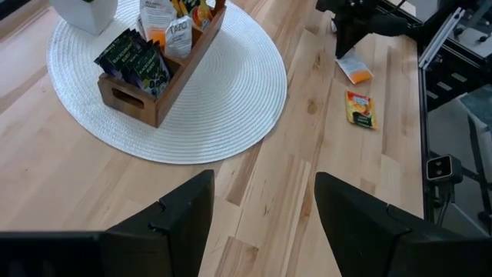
gripper cam: up or down to line up with the white pot at pixel 88,15?
Answer: up
Which is closer to the manipulator's fingertips, the white sachet at pixel 178,31 or the wooden tray at pixel 147,108?
Answer: wooden tray
Give me the depth of the white pot at pixel 88,15. Measure in cm. Digits only.
Answer: 33.9
